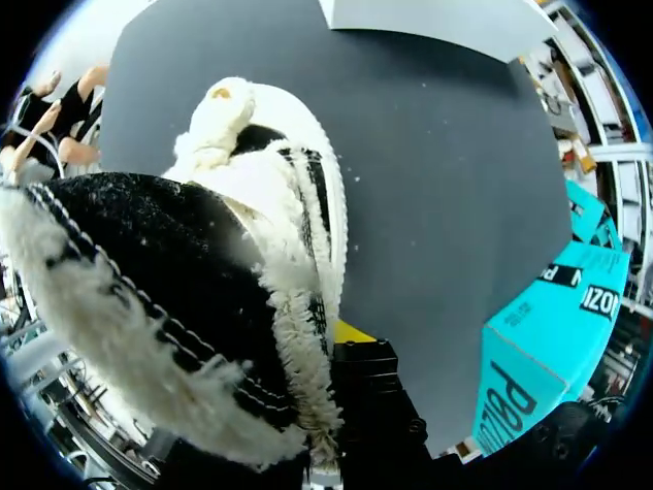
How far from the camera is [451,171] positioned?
0.599 ft

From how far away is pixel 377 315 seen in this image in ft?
0.66

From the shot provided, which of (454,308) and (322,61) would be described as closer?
(322,61)

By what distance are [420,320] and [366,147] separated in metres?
0.18

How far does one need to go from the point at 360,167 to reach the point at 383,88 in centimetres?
9.0

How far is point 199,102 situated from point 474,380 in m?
0.50

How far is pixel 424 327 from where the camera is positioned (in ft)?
0.67

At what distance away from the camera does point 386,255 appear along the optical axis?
192 millimetres

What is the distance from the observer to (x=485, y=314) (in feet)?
0.69

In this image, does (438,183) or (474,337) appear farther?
(474,337)

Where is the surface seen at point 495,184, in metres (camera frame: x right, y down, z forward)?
(0.191, -0.068, 0.186)

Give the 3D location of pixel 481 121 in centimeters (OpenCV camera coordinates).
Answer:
(17.9, -14.2, 17.5)

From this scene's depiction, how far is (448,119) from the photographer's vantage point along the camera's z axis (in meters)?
0.17

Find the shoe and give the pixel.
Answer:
[274,266]

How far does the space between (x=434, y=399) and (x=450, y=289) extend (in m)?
0.18

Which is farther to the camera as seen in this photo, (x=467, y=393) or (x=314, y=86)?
(x=467, y=393)

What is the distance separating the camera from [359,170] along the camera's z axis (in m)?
0.18

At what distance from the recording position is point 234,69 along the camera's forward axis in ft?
0.51
